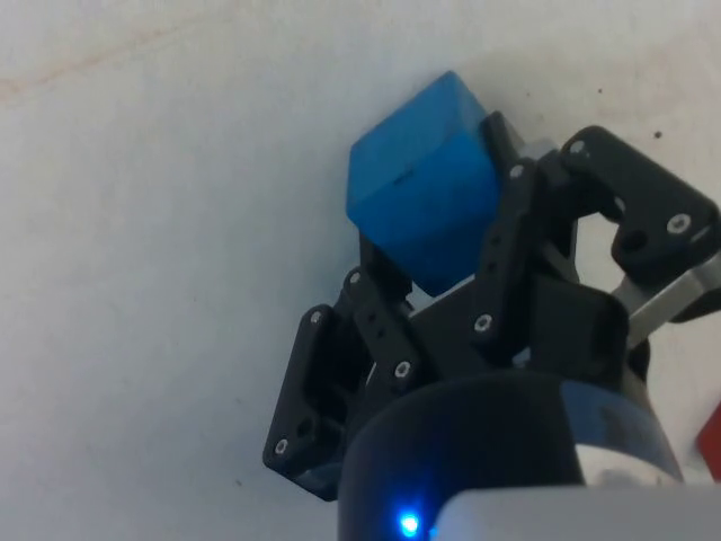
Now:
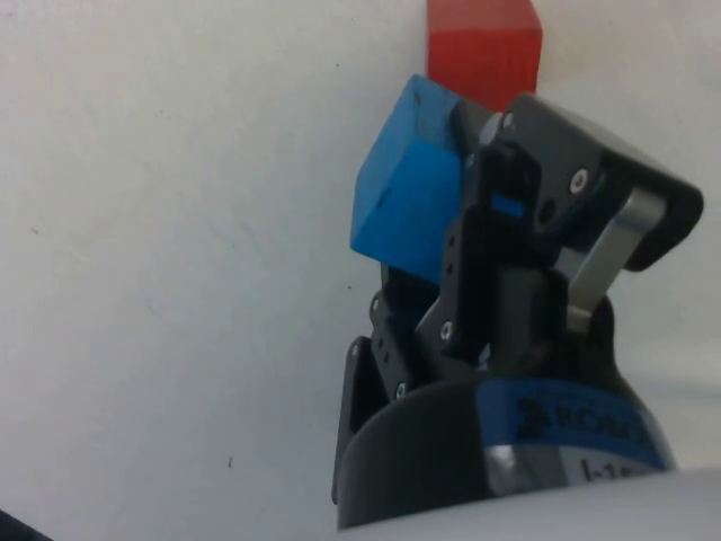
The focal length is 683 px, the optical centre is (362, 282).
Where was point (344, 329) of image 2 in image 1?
out of view
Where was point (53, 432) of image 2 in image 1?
out of view
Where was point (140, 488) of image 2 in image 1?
out of view
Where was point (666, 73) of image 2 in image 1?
out of view
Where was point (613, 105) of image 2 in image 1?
out of view
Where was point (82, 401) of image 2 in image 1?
out of view
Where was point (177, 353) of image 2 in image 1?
out of view
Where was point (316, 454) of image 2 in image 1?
out of view
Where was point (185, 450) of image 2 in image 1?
out of view
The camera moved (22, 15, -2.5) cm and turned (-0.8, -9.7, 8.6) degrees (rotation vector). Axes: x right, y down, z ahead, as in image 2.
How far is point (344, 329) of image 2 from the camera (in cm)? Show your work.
Match in image 1: out of view, so can't triangulate
Depth by eye ≈ 47.3 cm
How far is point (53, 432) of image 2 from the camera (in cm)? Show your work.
Match in image 1: out of view, so can't triangulate
Depth by eye ≈ 56.0 cm
